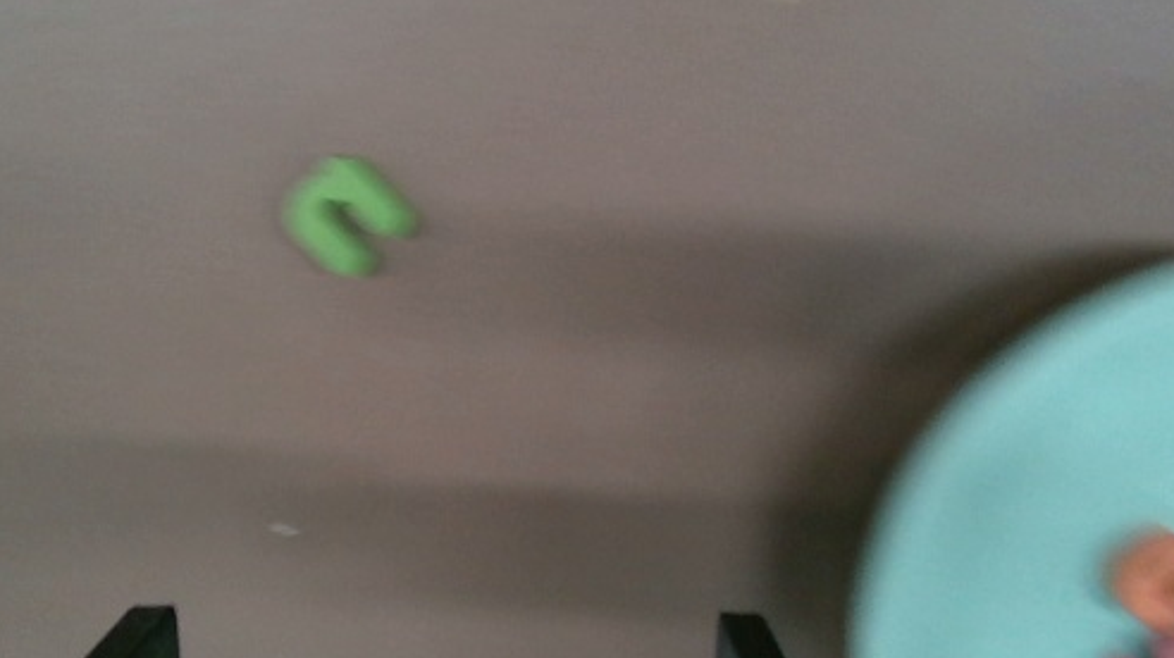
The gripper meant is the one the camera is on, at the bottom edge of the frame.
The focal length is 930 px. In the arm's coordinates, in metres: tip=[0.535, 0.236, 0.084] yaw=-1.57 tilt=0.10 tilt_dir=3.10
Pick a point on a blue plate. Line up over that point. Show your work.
Blue plate: at (1122, 420)
Where the gripper would land: (474, 447)
Gap right in the image ~ 0.172 m
Gap up in the image ~ 0.008 m
Image right, in the arm's axes = (cos(yaw), sin(yaw)) = (cos(-1.57), sin(-1.57)) = (0.001, -1.000)
Image up, in the arm's axes = (-sin(yaw), cos(yaw)) = (1.000, 0.001)
Move = gap right * image right + gap up * image up = 0.172 * (0.001, -1.000) + 0.008 * (1.000, 0.001) = (0.008, -0.172) m
New position = tip + move = (0.535, 0.236) + (0.008, -0.172) = (0.543, 0.064) m
Distance to move = sqrt(0.008**2 + (-0.172)**2) = 0.172 m
Lined up before moving (within 0.02 m)? 0.172 >= 0.02, so no
